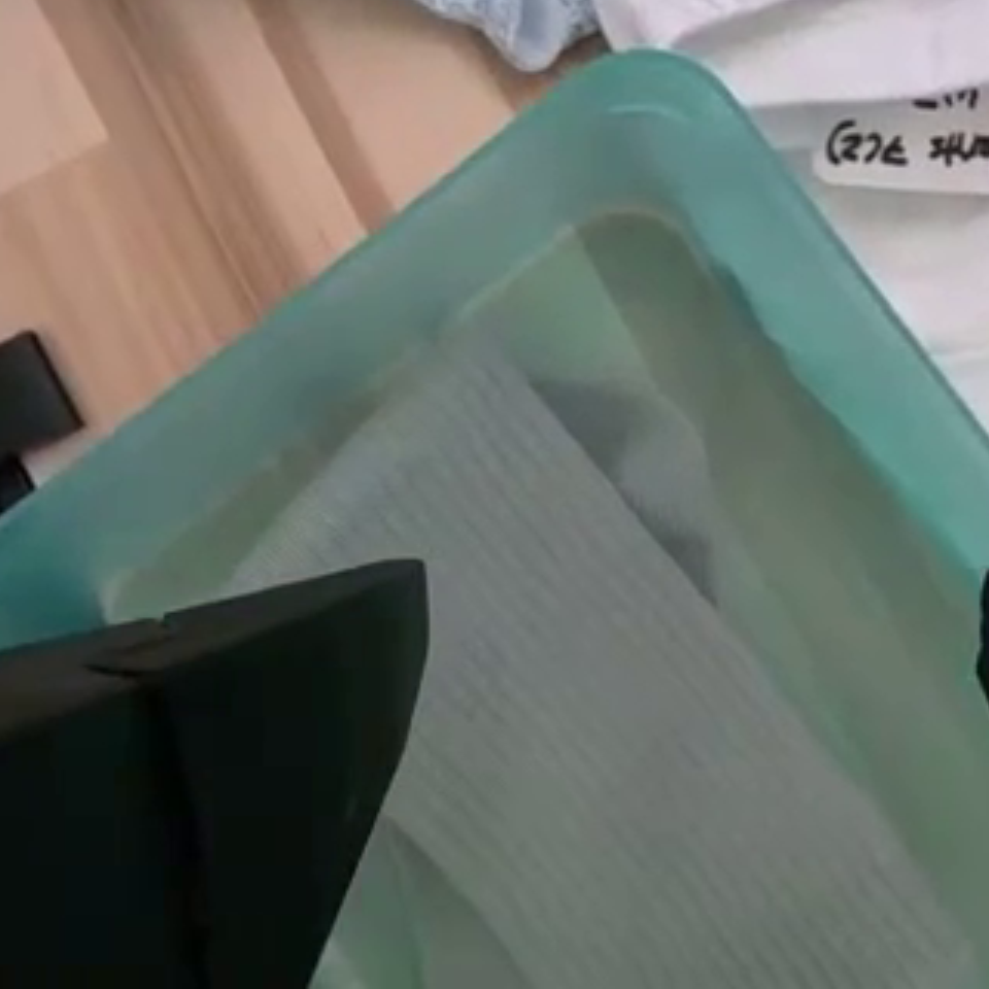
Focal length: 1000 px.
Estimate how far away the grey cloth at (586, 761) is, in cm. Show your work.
Real size: about 8.7 cm
Endpoints: (442, 877), (739, 640)
Size in pixels = sqrt((739 - 442)^2 + (877 - 640)^2) = 380 px
Distance from the camera = focal length * real size / size in pixels = 1000 * 8.7 / 380 = 22.9 cm
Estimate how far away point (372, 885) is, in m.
0.23
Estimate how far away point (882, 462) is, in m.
0.23
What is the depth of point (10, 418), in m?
0.23
